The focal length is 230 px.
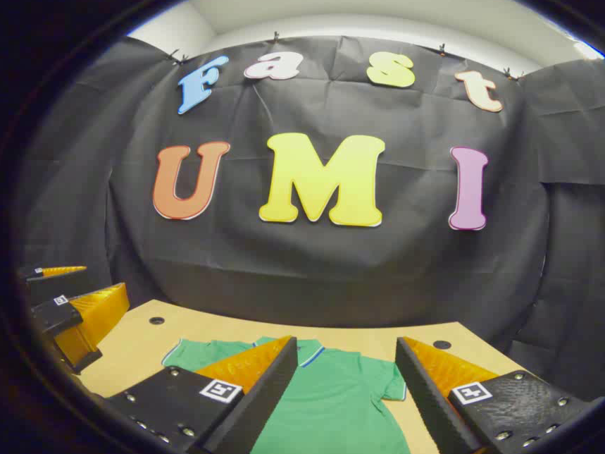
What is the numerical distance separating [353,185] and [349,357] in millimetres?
534

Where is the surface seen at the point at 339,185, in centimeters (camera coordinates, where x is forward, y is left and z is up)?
(64.3, -10.6, 14.0)

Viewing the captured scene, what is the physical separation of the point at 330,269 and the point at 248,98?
28.76 inches

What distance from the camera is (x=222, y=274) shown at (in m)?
0.675

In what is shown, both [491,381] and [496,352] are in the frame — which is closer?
[491,381]

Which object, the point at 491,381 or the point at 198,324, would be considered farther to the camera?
the point at 198,324

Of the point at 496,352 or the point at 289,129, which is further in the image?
the point at 289,129

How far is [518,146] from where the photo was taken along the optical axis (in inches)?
20.60

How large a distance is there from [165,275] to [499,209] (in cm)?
121.8

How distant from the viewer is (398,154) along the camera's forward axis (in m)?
0.622

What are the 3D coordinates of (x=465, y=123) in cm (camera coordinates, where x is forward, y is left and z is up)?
(57.7, -55.8, 45.1)

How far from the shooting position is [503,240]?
1.807ft

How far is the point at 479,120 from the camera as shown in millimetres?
562

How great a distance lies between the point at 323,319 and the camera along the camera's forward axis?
0.645 metres

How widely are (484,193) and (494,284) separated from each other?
0.376m

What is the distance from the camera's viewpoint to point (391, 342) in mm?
515

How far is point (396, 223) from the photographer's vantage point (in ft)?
2.022
